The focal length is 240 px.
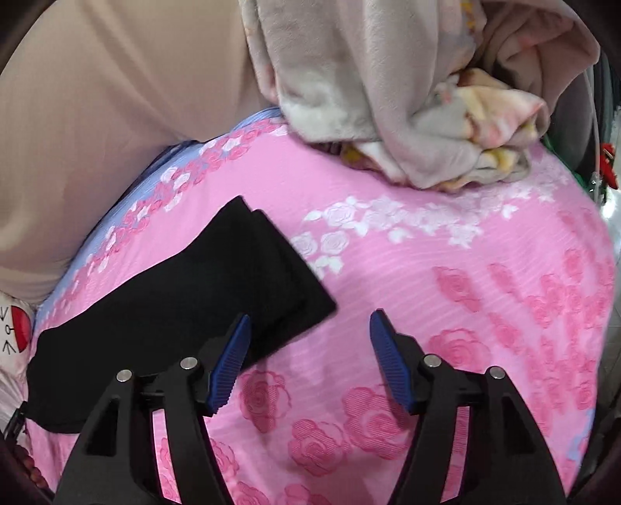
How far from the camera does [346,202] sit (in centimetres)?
18.2

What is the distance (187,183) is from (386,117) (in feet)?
0.972

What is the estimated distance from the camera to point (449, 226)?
0.175 metres

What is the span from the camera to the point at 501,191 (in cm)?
18.5

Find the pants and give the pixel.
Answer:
[186, 307]

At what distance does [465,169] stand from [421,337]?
168 millimetres

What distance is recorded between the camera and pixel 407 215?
17.7 cm

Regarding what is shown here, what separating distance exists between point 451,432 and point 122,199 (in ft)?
2.030

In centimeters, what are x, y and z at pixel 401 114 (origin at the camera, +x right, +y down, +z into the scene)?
(7.3, -10.9, 15.8)

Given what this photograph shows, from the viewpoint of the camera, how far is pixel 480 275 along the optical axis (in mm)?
128

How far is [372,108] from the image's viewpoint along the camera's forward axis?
175 mm

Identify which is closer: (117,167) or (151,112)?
(151,112)

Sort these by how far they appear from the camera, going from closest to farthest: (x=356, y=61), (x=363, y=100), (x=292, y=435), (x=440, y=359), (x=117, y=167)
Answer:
(x=440, y=359), (x=292, y=435), (x=356, y=61), (x=363, y=100), (x=117, y=167)

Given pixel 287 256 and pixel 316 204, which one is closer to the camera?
pixel 287 256

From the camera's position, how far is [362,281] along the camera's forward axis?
134mm

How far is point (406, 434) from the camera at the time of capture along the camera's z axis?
0.248 ft

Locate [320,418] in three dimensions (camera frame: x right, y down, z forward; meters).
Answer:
(0.005, 0.081, 0.094)

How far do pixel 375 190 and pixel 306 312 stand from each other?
5.17 inches
